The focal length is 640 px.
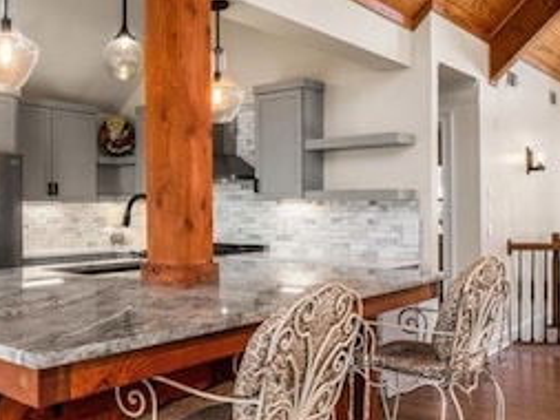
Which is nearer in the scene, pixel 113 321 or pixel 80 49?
pixel 113 321

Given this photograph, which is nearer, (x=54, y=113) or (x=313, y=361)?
(x=313, y=361)

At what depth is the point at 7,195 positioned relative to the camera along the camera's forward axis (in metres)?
5.04

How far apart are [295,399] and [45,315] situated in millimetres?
737

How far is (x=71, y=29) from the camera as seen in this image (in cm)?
529

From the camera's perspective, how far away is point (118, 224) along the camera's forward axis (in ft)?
22.2

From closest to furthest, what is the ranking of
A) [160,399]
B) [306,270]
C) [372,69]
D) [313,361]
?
[313,361]
[160,399]
[306,270]
[372,69]

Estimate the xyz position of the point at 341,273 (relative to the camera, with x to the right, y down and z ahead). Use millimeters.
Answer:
(255, 293, 3110)

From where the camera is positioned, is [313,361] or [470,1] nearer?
[313,361]

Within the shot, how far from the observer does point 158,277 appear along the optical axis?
2.63m

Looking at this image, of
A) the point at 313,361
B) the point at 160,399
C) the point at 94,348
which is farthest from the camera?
the point at 160,399

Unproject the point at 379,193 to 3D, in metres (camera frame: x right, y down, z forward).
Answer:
(0.65, -0.12, 4.81)

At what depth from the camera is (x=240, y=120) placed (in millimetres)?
6070

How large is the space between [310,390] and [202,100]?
1.42 m

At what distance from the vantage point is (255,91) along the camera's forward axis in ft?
17.7

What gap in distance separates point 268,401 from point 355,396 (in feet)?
6.65

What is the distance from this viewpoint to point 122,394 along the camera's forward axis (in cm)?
201

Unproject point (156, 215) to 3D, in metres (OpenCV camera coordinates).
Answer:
(-0.54, 0.02, 2.67)

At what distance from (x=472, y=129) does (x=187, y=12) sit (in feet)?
12.5

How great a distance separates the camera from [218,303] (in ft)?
6.91

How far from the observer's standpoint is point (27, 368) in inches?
51.5

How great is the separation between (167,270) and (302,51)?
3325mm

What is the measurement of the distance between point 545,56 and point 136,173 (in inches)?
179
